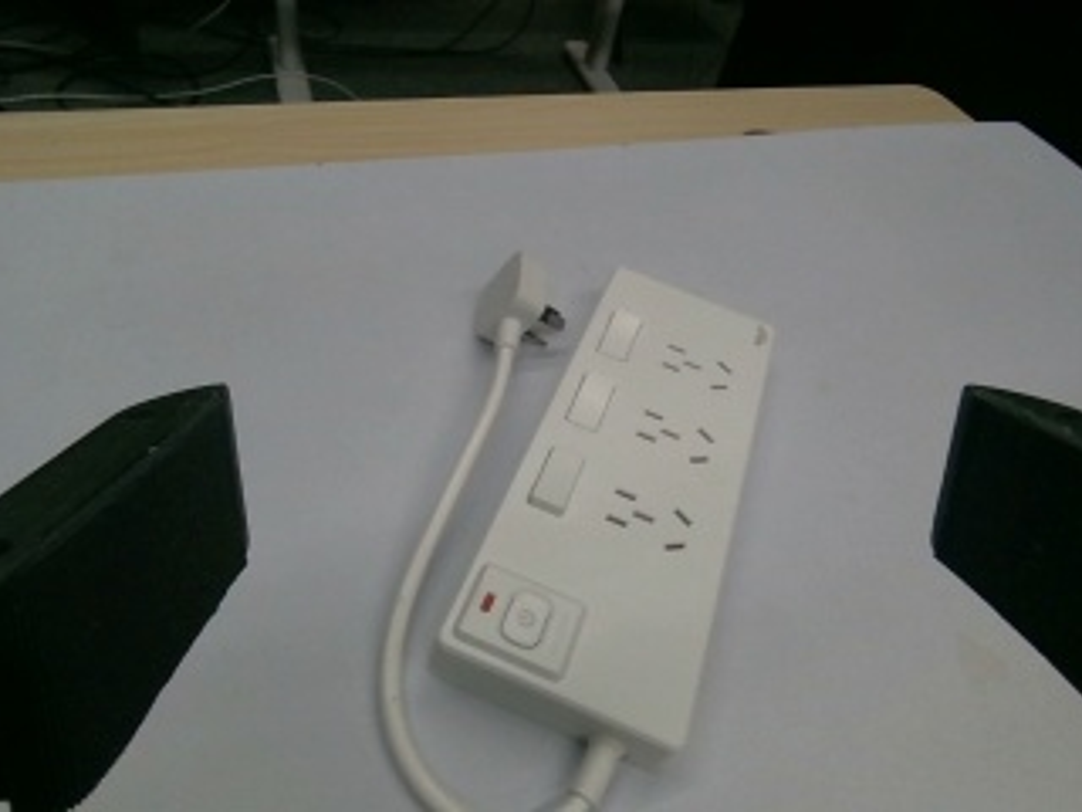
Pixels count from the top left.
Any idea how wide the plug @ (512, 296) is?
The plug @ (512, 296): about 1.5 inches.

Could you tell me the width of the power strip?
Roughly 3.3 inches.

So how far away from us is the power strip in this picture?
About 9.6 inches from the camera.

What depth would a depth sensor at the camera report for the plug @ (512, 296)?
It's about 13.0 inches away.

